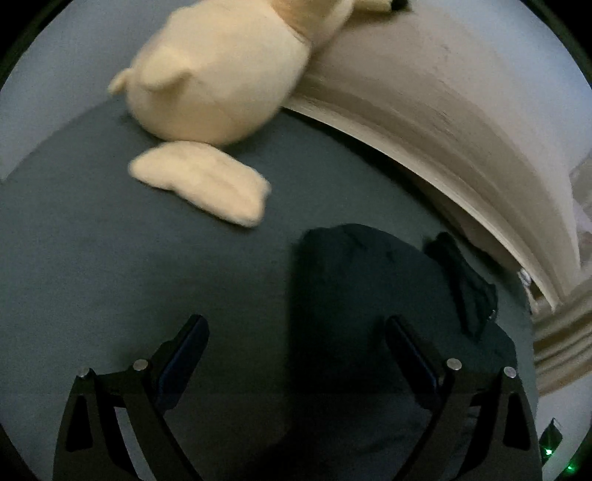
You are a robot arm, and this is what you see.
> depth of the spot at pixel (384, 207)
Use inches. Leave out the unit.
12.7
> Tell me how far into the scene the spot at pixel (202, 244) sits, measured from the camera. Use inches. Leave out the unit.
6.9
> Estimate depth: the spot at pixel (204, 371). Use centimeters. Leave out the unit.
13.0
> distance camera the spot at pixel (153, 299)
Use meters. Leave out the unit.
0.138
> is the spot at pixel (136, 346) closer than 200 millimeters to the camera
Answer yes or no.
Yes
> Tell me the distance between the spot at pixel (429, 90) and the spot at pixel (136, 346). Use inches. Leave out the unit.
19.0
